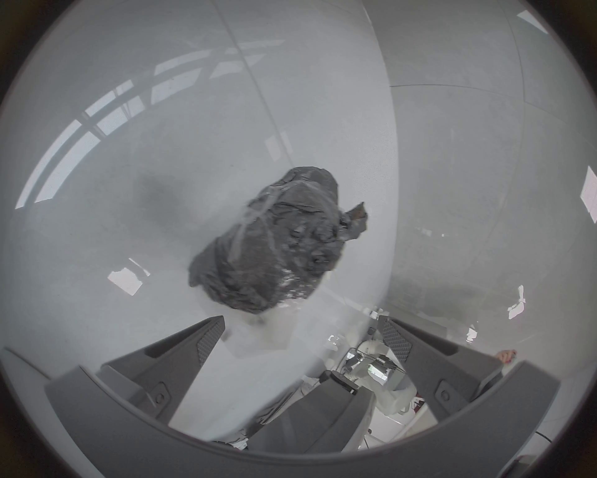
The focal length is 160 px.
Prompt: How much more distant from the viewpoint is the surface at <232, 344> than the surface at <303, 91>?
Response: 1.3 inches.

Prompt: How far away does the surface at <432, 138> sit from the point where this was shot?
Response: 13.6 inches.

Prompt: Is the surface at <284, 176> nearer to the camera than the surface at <247, 119>, or the other way round?
Response: The surface at <247, 119>.

Prompt: From this vantage point, how far off is the surface at <425, 260>?
Response: 26.2 inches.

Prompt: The surface at <432, 138> to the surface at <425, 260>, how far?
Response: 22.3 inches.

Prompt: What is the Euclidean distance between the surface at <298, 371> and the surface at <303, 91>?
Response: 22.7 inches.

Prompt: What's the distance from my viewpoint to the surface at <298, 371>?
Response: 14.5 inches.

Prompt: Kindly provide the distance between the surface at <284, 176> and the surface at <247, 119>.
Response: 2.6 inches.

